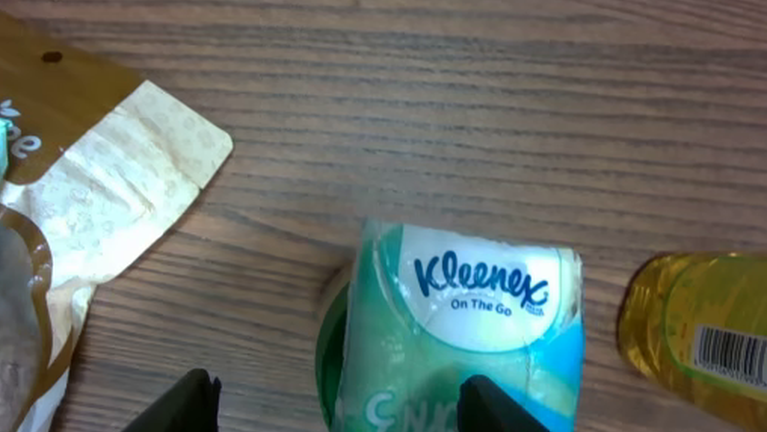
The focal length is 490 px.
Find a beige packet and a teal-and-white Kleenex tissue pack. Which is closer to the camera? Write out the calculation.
Beige packet: at (120, 153), depth ≈ 18.0 cm
Teal-and-white Kleenex tissue pack: at (465, 305), depth ≈ 10.3 cm
Compare the depths: 10.3 < 18.0
Answer: teal-and-white Kleenex tissue pack
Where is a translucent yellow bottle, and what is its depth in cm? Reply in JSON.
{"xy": [730, 316], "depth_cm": 16.7}
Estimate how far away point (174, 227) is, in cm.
20.8
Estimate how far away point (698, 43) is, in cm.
23.0
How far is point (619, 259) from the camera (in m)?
0.22
